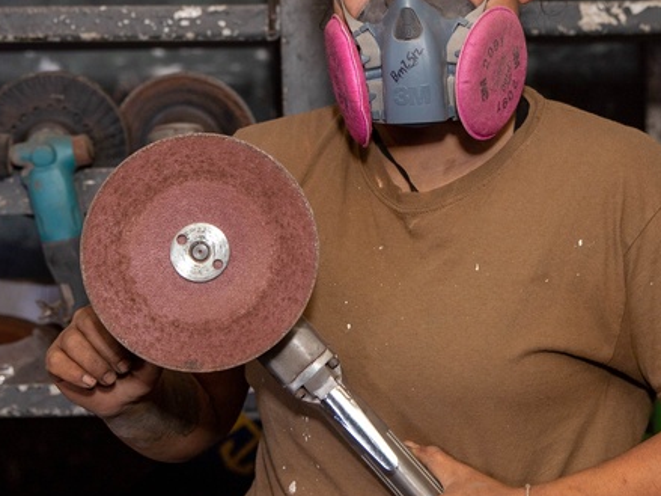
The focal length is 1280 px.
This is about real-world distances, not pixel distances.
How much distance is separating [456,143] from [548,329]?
263mm

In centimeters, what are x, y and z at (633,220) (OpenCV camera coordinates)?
(33, -3, 137)

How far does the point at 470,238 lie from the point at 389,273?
10cm

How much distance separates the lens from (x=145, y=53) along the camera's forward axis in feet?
11.1

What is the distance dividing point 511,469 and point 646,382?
0.18 metres

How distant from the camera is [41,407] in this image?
2.11 meters

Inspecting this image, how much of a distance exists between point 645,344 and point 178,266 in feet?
1.63

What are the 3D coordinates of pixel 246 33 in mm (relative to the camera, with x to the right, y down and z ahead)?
(-135, -345, 2069)

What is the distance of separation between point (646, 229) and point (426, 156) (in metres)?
0.28

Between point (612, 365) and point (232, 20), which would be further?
point (232, 20)

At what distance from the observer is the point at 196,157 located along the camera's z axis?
4.21 feet

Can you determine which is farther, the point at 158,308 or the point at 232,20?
the point at 232,20

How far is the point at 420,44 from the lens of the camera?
140cm

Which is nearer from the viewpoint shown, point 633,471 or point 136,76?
point 633,471

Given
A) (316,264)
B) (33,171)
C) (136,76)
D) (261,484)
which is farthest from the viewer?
(136,76)

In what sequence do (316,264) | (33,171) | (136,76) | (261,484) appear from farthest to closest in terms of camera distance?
(136,76)
(33,171)
(261,484)
(316,264)

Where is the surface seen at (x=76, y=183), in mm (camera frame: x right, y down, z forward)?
(-407, -105, 2094)

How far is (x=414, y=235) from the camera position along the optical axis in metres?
1.43

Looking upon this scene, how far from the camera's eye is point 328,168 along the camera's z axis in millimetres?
1533

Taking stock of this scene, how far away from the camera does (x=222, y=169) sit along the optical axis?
1.28 metres

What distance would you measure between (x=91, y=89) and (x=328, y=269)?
936mm

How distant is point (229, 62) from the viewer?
339 cm

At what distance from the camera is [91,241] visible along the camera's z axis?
1.28 metres
